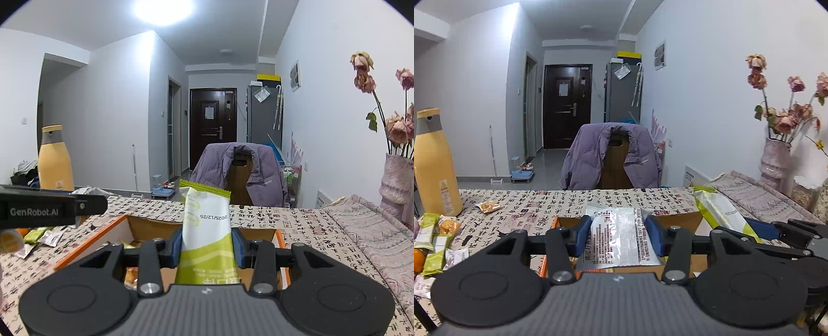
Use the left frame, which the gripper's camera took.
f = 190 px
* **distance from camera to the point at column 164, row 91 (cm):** 305.7
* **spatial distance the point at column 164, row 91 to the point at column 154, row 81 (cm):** 45.1
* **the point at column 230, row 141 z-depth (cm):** 464.0
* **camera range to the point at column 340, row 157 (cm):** 102.3
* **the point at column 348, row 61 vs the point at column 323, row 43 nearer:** point at column 348, row 61
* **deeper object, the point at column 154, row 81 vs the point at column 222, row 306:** point at column 154, row 81
